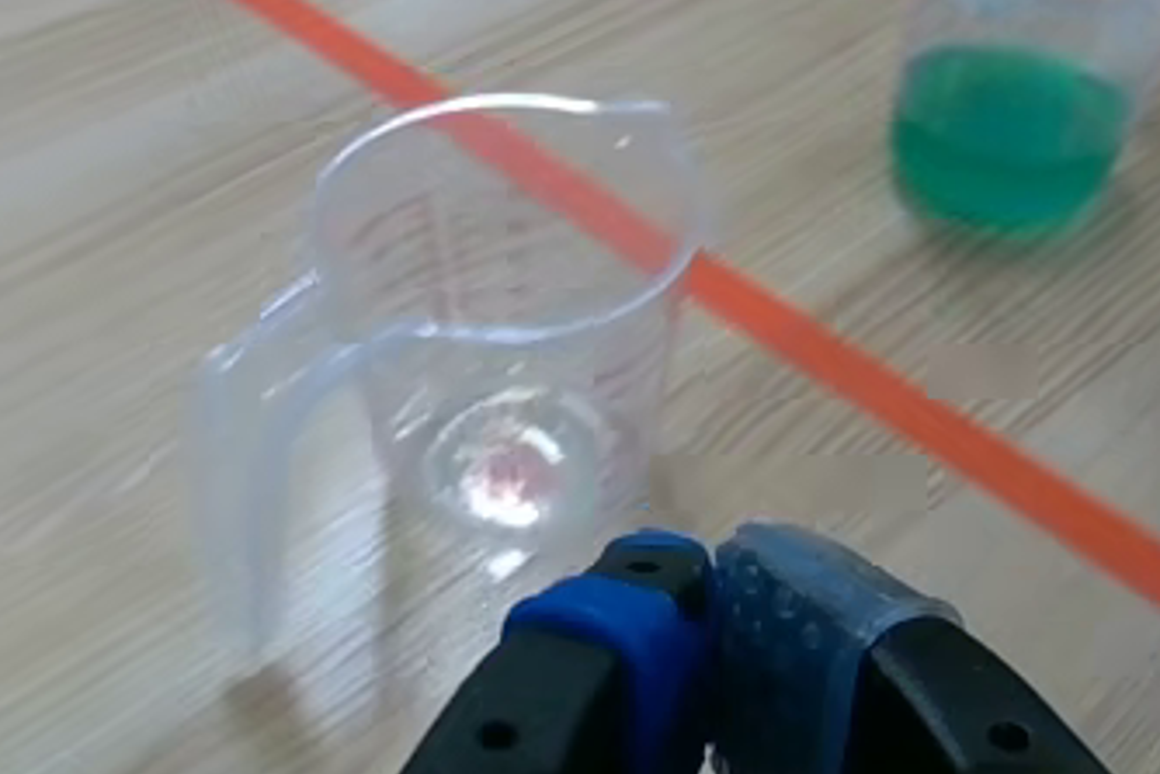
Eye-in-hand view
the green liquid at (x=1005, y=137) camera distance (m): 0.42
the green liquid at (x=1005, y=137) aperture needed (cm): 7
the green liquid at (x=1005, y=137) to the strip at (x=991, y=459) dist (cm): 11
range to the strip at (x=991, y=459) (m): 0.38
